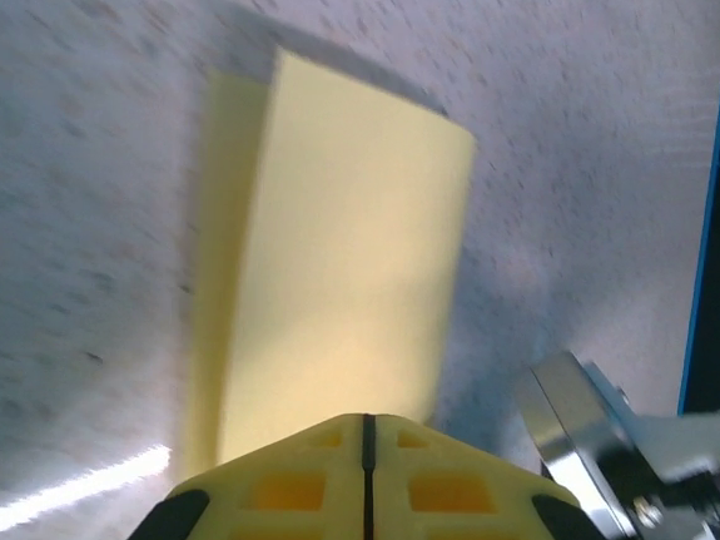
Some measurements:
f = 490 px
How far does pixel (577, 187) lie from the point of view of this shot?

roughly 26.0 centimetres

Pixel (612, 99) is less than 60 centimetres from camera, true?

yes

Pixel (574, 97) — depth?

roughly 24.2 centimetres

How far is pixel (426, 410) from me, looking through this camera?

roughly 18.2 centimetres

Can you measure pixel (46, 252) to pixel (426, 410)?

roughly 13.6 centimetres

